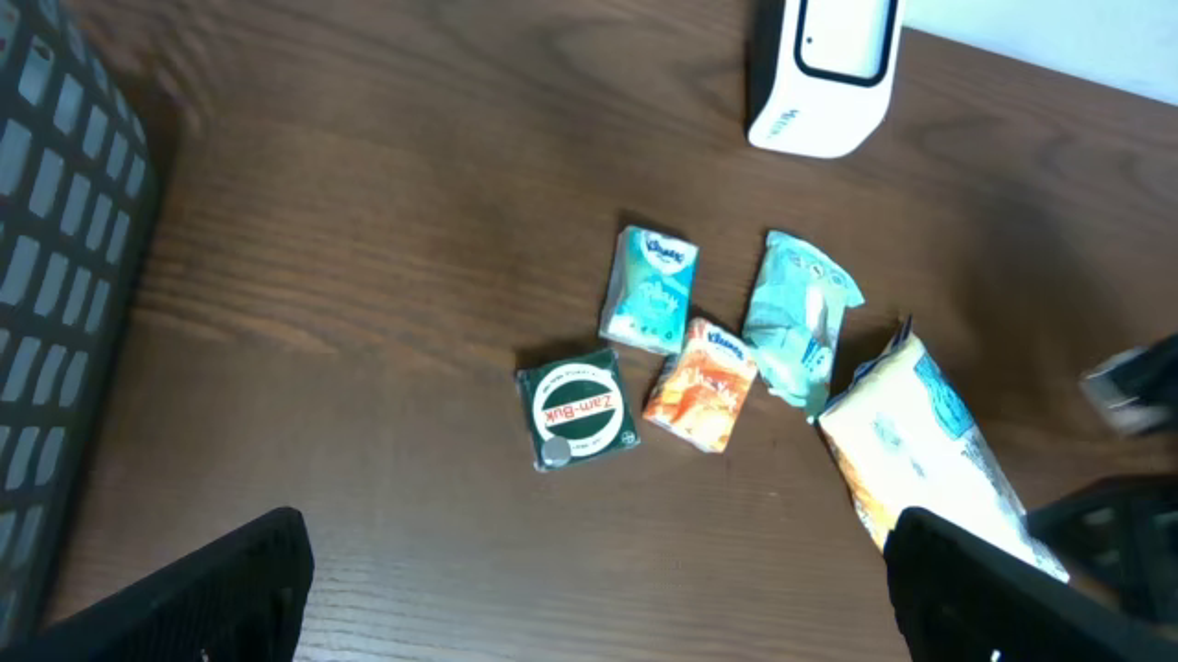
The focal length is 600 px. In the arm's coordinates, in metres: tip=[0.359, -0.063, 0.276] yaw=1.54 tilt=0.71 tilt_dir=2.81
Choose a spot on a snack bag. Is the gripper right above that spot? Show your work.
Snack bag: pixel (705, 383)
Spot straight below the gripper: (477, 485)
Offset right in the picture ≈ 0.136 m
Offset up in the picture ≈ 0.063 m
Picture right, in the arm's axes = (cos(yaw), sin(yaw)) = (cos(1.54), sin(1.54)) = (0.031, 1.000)
Picture up, in the arm's axes = (-sin(yaw), cos(yaw)) = (-1.000, 0.031)
Move = offset right × picture right + offset up × picture up = 0.136 × (0.031, 1.000) + 0.063 × (-1.000, 0.031) = (-0.059, 0.138) m
Goal = tip + move = (0.359, -0.063) + (-0.059, 0.138) = (0.300, 0.075) m
Distance to move = √((-0.059)² + 0.138²) = 0.150 m
Lined up (within 0.02 m)? 0.150 ≥ 0.02, so no
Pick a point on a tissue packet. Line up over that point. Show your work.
Tissue packet: pixel (648, 296)
Spot straight below the gripper: (477, 485)
Offset right in the picture ≈ 0.097 m
Offset up in the picture ≈ 0.116 m
Picture right, in the arm's axes = (cos(yaw), sin(yaw)) = (cos(1.54), sin(1.54)) = (0.031, 1.000)
Picture up, in the arm's axes = (-sin(yaw), cos(yaw)) = (-1.000, 0.031)
Move = offset right × picture right + offset up × picture up = 0.097 × (0.031, 1.000) + 0.116 × (-1.000, 0.031) = (-0.113, 0.101) m
Goal = tip + move = (0.359, -0.063) + (-0.113, 0.101) = (0.246, 0.038) m
Distance to move = √((-0.113)² + 0.101²) = 0.152 m
Lined up before the move (within 0.02 m)? 0.152 ≥ 0.02, so no
